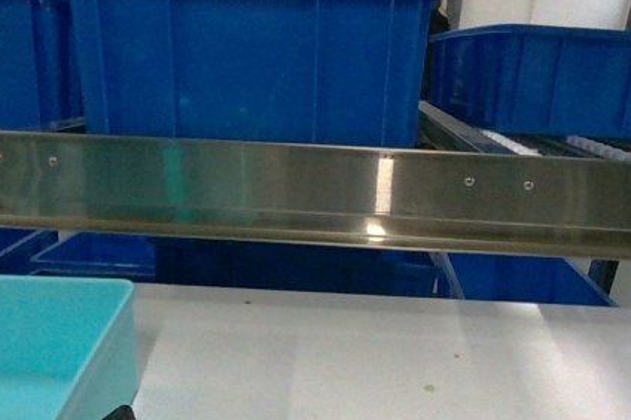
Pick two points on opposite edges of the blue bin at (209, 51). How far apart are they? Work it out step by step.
Physical span ≈ 32.6 cm
Endpoints: (77, 45), (422, 61)
Span in the image = √((422 − 77)² + (61 − 45)²) = 345 px
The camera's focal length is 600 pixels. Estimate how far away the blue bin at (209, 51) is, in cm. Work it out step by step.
Distance from the camera = focal length × physical span / span in the image = 600 × 32.6 / 345 = 56.7 cm
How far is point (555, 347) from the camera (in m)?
0.614
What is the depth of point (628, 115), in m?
1.020
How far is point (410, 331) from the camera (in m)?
0.620
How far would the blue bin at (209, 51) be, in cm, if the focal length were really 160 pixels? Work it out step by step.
Distance from the camera = focal length × physical span / span in the image = 160 × 32.6 / 345 = 15.1 cm
